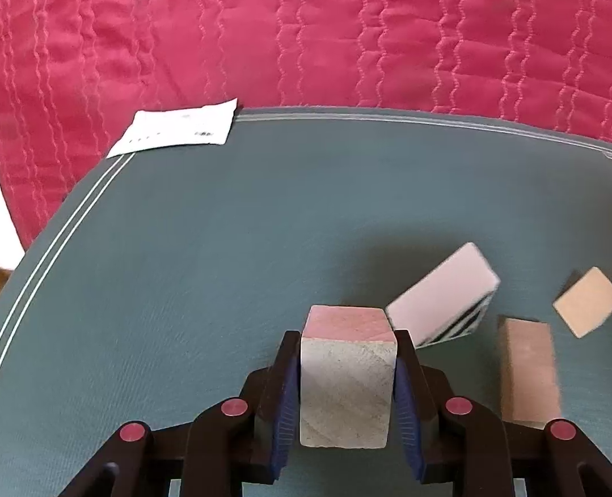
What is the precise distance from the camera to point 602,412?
12.1 centimetres

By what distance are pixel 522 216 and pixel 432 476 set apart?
0.840 feet

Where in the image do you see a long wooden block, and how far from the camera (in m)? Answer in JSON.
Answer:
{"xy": [527, 378], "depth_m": 0.133}

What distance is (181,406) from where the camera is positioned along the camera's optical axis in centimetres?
15.0

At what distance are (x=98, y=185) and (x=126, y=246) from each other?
0.392 feet

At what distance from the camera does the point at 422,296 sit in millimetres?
172

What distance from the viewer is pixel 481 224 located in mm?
243

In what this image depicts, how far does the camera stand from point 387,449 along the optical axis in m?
0.13

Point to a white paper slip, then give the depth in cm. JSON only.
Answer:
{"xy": [175, 129], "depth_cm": 37.7}

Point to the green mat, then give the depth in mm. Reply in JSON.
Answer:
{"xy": [178, 276], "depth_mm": 215}

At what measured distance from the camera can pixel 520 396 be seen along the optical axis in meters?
0.13

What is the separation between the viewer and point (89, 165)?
1.590 ft

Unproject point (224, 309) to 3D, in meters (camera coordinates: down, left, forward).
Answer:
(0.035, 0.047, 0.194)

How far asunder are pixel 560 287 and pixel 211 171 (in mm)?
301

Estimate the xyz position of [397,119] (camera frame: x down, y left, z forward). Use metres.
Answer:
(-0.157, -0.107, 0.391)

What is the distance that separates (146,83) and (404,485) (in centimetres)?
51.3

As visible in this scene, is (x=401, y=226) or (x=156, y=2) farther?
(x=156, y=2)

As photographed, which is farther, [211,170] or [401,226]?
[211,170]

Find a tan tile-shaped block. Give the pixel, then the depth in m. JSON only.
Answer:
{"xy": [587, 302], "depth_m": 0.161}

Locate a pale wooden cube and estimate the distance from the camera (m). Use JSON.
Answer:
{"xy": [346, 381], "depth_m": 0.104}

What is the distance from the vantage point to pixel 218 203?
0.27m

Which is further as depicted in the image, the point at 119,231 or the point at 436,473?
the point at 119,231
